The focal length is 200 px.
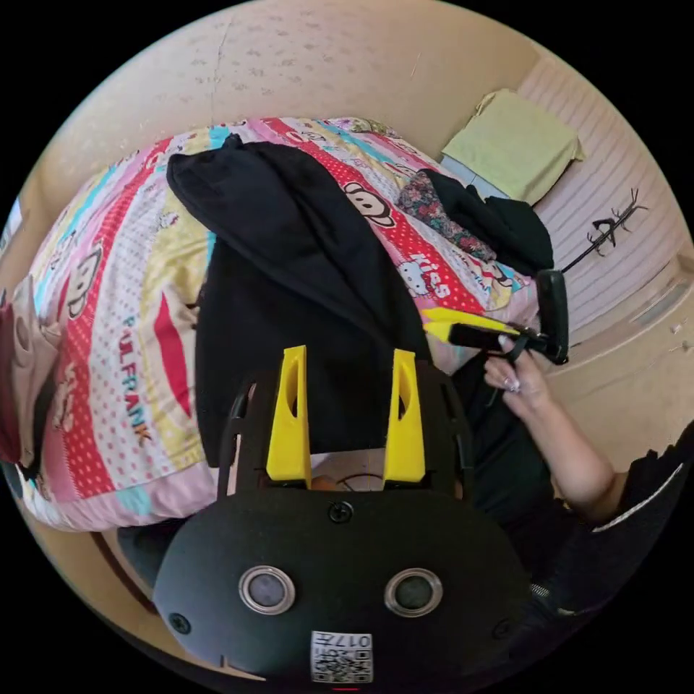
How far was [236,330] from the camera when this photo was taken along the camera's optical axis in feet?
0.853

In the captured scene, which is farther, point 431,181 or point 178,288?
point 431,181

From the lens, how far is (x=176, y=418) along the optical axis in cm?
19.5

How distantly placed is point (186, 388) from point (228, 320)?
11.0 cm

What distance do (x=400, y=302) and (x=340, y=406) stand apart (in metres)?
0.215

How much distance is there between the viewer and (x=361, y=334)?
1.003 ft

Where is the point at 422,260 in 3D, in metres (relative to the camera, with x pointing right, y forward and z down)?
(0.177, 0.439, -0.223)

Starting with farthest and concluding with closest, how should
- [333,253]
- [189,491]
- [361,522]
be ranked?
[333,253] > [189,491] > [361,522]

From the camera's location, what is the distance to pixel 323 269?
0.339 metres

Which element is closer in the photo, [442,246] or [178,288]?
[178,288]

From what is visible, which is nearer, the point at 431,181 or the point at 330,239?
the point at 330,239

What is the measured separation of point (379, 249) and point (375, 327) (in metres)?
0.188

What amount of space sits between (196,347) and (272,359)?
110mm

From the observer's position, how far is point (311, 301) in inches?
12.12

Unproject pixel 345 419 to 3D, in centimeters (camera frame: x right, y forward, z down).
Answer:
(-0.4, 26.6, 8.8)

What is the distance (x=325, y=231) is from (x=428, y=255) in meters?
0.258

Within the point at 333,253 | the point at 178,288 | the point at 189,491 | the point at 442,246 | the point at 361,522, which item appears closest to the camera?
the point at 361,522

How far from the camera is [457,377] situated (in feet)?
1.570

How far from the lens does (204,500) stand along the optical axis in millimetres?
198

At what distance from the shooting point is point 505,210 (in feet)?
1.906

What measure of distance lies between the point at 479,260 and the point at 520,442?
0.555 m

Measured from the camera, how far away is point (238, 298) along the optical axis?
0.904 ft

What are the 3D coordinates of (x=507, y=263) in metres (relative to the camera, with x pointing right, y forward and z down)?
(0.616, 0.599, -0.350)
